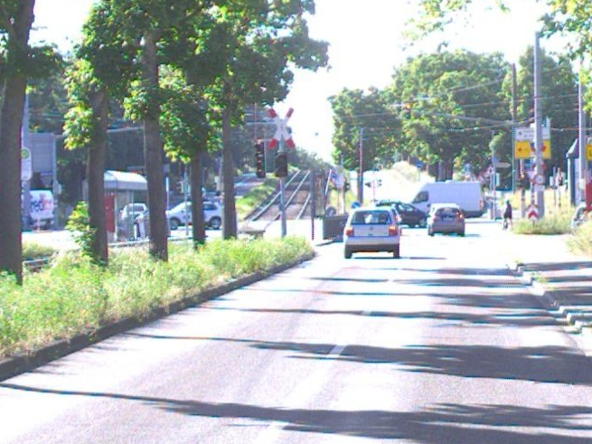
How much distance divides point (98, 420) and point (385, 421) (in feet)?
6.56

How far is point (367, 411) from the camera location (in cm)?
2228

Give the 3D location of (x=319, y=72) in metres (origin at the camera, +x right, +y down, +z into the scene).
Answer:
(0.61, -3.82, 79.93)

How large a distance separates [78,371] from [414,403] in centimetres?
503

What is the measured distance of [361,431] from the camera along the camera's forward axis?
2035 centimetres

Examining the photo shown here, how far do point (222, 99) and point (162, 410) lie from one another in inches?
1812

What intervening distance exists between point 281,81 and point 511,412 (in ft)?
181

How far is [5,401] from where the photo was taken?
23.8 m

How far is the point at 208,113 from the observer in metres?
68.4

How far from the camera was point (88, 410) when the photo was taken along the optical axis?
2240 centimetres

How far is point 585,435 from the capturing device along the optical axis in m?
19.9

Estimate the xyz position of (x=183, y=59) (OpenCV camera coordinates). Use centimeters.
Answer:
(-212, -305, 5850)

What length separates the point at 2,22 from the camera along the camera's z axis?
37902 millimetres

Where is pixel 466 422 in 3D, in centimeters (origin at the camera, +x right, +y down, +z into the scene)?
(117, 136, 2115)

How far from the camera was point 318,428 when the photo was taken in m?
20.6

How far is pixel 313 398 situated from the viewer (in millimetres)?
23680
